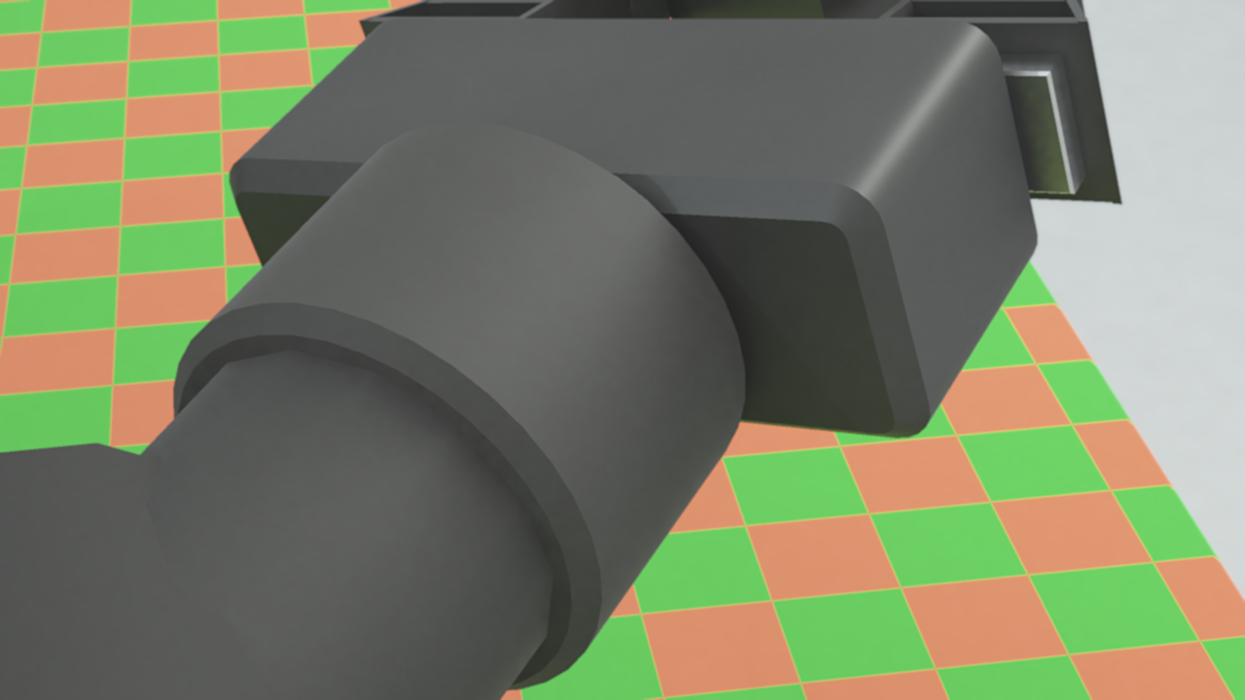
Which sits closer to the camera, the point at (506, 672) or the point at (229, 669), in this frame? -> The point at (229, 669)
Which sits closer to the camera, the point at (537, 693) or the point at (582, 634), in this frame? -> The point at (582, 634)
How far from the camera would you say the point at (299, 420) is? -> 30.6 cm
